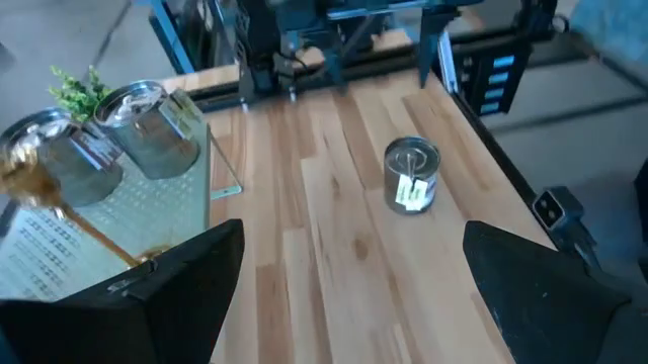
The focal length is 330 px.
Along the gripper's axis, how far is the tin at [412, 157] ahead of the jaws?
13 inches more.
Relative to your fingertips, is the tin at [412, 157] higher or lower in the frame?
The tin at [412, 157] is higher in the frame.
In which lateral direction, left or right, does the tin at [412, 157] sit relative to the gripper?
Right, no doubt.
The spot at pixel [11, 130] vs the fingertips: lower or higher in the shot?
The spot at pixel [11, 130] is higher in the shot.
